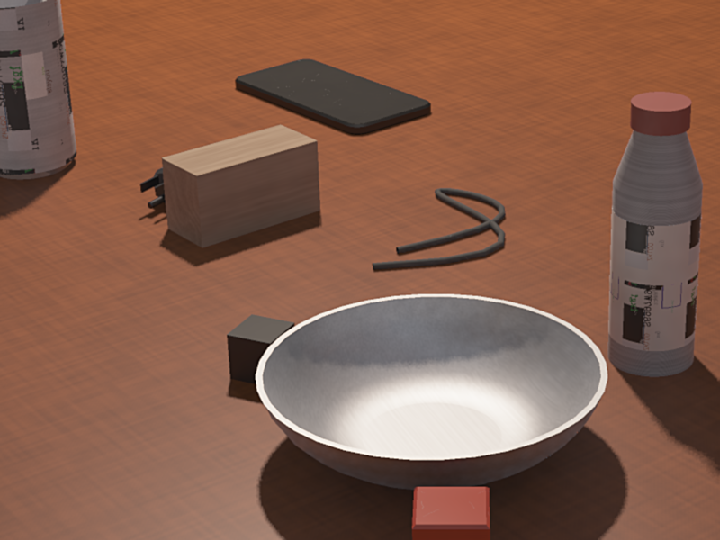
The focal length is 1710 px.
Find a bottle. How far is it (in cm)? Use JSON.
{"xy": [655, 241], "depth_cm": 86.4}
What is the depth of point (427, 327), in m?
0.897
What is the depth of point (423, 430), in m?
0.844
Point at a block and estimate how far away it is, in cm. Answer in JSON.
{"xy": [241, 184], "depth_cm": 107.2}
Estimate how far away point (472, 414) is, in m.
0.857
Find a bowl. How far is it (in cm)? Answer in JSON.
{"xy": [431, 388], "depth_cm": 88.1}
